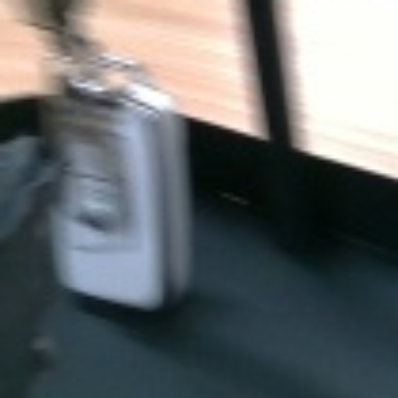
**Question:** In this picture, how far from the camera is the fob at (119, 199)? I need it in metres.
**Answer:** 0.230 meters.

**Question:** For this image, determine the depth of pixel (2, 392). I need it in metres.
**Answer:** 0.082 meters.

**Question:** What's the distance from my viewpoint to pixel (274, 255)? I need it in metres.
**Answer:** 0.262 meters.

